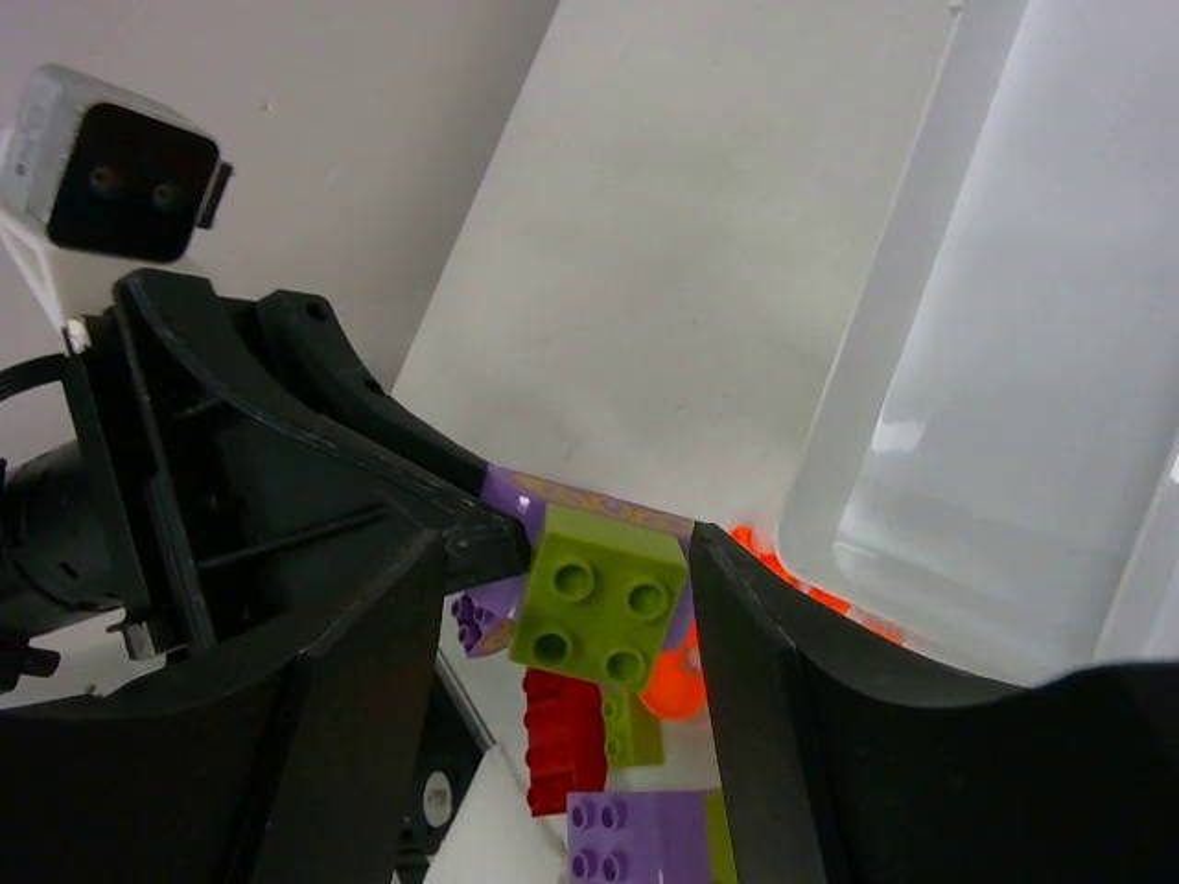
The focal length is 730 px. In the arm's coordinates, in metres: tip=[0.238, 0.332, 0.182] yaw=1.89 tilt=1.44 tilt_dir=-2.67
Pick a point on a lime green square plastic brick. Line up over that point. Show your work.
Lime green square plastic brick: at (608, 579)
Spot straight below the gripper: (602, 551)
Gap right in the image ≈ 0.000 m
Gap up in the image ≈ -0.005 m
Image right, in the arm's axes = (cos(yaw), sin(yaw)) = (cos(1.89), sin(1.89)) = (-0.314, 0.949)
Image up, in the arm's axes = (-sin(yaw), cos(yaw)) = (-0.949, -0.314)
Move = gap right * image right + gap up * image up = 0.000 * (-0.314, 0.949) + (-0.005) * (-0.949, -0.314) = (0.005, 0.002) m
Goal = tip + move = (0.238, 0.332) + (0.005, 0.002) = (0.243, 0.334) m
Length of the move = sqrt(0.005^2 + 0.002^2) = 0.005 m
Lined up to begin with (within 0.02 m)? 0.005 < 0.02, so yes
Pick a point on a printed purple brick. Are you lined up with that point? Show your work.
Printed purple brick: at (522, 496)
Spot straight below the gripper: (602, 551)
Gap right in the image ≈ -0.018 m
Gap up in the image ≈ 0.018 m
Image right, in the arm's axes = (cos(yaw), sin(yaw)) = (cos(1.89), sin(1.89)) = (-0.314, 0.949)
Image up, in the arm's axes = (-sin(yaw), cos(yaw)) = (-0.949, -0.314)
Move = gap right * image right + gap up * image up = -0.018 * (-0.314, 0.949) + 0.018 * (-0.949, -0.314) = (-0.011, -0.023) m
Goal = tip + move = (0.238, 0.332) + (-0.011, -0.023) = (0.227, 0.309) m
Length of the move = sqrt((-0.011)^2 + (-0.023)^2) = 0.025 m
Lined up (within 0.02 m)? 0.025 >= 0.02, so no
